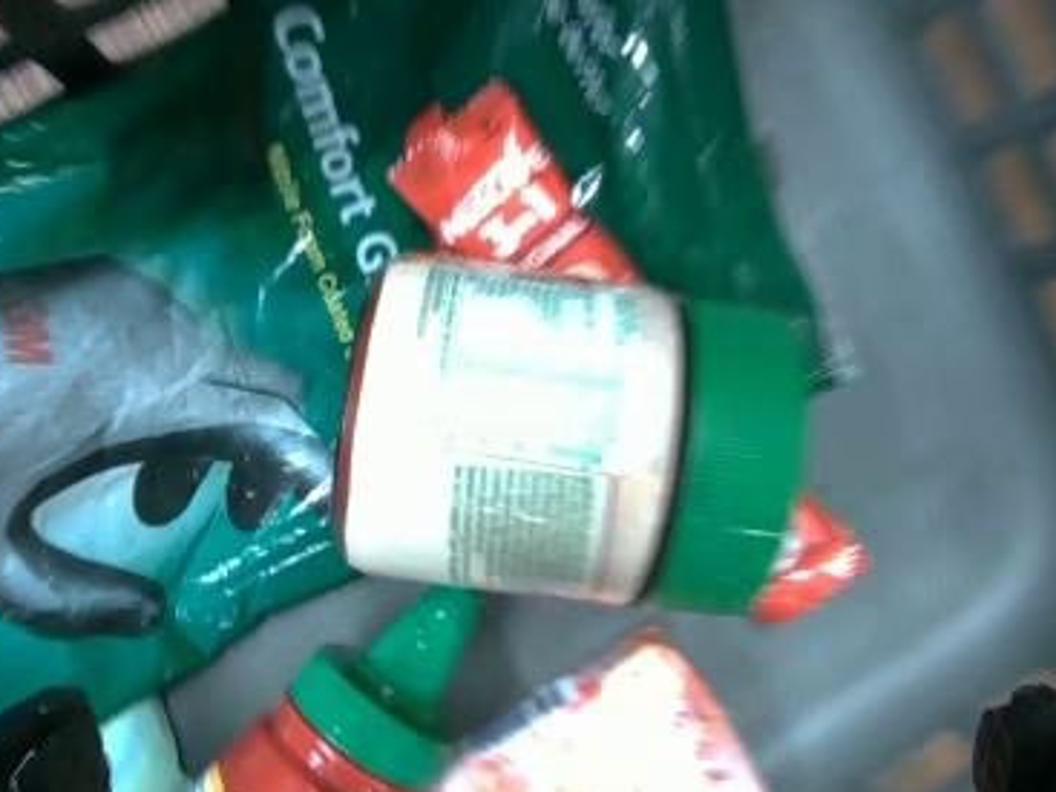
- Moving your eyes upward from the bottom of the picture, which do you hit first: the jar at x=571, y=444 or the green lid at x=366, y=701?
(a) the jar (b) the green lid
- (b)
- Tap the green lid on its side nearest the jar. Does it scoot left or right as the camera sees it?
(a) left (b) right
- (a)
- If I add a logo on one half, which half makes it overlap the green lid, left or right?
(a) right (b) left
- (b)
